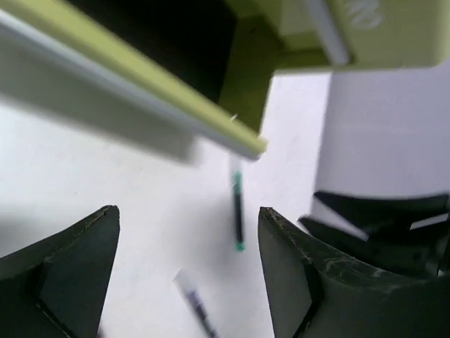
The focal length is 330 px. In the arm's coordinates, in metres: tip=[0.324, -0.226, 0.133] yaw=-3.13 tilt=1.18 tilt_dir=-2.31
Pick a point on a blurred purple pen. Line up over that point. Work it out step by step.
Blurred purple pen: at (198, 308)
Where the gripper would land: (35, 188)
Error right in the picture ≈ 0.182 m
Error up in the picture ≈ -0.167 m
Picture right, in the arm's axes = (cos(yaw), sin(yaw)) = (cos(-3.13), sin(-3.13)) = (-1.000, -0.012)
Picture up, in the arm's axes = (-sin(yaw), cos(yaw)) = (0.012, -1.000)
Move = error right · picture right + error up · picture up = 0.182 · (-1.000, -0.012) + (-0.167) · (0.012, -1.000) = (-0.184, 0.165) m
Target = tip + move = (0.324, -0.226) + (-0.184, 0.165) = (0.140, -0.061) m
Length of the move = √((-0.184)² + 0.165²) = 0.247 m
Lined up to begin with (within 0.02 m)? 0.247 ≥ 0.02, so no
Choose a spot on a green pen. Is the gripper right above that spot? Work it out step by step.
Green pen: at (236, 215)
Where the gripper would land: (35, 188)
Error right in the picture ≈ 0.268 m
Error up in the picture ≈ -0.076 m
Picture right, in the arm's axes = (cos(yaw), sin(yaw)) = (cos(-3.13), sin(-3.13)) = (-1.000, -0.012)
Picture up, in the arm's axes = (-sin(yaw), cos(yaw)) = (0.012, -1.000)
Move = error right · picture right + error up · picture up = 0.268 · (-1.000, -0.012) + (-0.076) · (0.012, -1.000) = (-0.269, 0.073) m
Target = tip + move = (0.324, -0.226) + (-0.269, 0.073) = (0.055, -0.153) m
Length of the move = √((-0.269)² + 0.073²) = 0.279 m
Lined up (within 0.02 m)? 0.279 ≥ 0.02, so no
